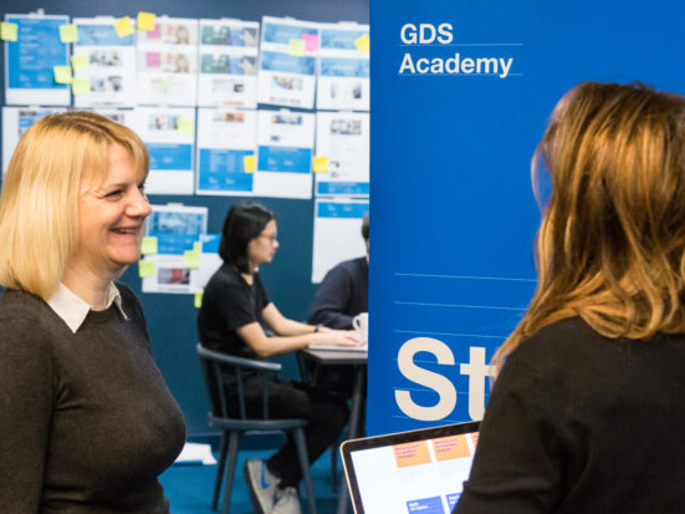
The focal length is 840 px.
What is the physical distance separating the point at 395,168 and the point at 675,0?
0.59 meters

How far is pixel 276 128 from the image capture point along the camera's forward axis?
192 inches

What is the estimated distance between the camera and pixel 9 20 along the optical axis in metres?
4.70

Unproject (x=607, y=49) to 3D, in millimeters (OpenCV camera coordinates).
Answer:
(489, -383, 1556)

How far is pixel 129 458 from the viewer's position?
1.38 meters

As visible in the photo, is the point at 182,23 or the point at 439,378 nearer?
the point at 439,378

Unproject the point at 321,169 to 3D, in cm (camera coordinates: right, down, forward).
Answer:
(-12, -51, 491)

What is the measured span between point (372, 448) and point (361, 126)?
3832 mm

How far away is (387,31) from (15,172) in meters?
0.74

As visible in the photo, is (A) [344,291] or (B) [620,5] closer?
(B) [620,5]

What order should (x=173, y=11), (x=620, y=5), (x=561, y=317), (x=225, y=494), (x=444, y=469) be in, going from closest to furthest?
(x=561, y=317) < (x=444, y=469) < (x=620, y=5) < (x=225, y=494) < (x=173, y=11)

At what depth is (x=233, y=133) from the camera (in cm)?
486

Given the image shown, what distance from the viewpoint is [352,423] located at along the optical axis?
155 inches

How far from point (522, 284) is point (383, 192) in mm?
328

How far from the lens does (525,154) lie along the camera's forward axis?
1611 millimetres

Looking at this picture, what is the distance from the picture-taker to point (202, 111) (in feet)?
15.9

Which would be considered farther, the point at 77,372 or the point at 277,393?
the point at 277,393

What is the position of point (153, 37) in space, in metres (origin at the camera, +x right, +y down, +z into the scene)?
(-1.07, -1.24, 4.77)

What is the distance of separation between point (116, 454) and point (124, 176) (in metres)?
0.48

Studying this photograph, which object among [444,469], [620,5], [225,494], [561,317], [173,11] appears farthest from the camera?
[173,11]

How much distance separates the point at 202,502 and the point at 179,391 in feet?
2.82

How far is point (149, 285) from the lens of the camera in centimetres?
481

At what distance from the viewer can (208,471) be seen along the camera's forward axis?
4.63 metres
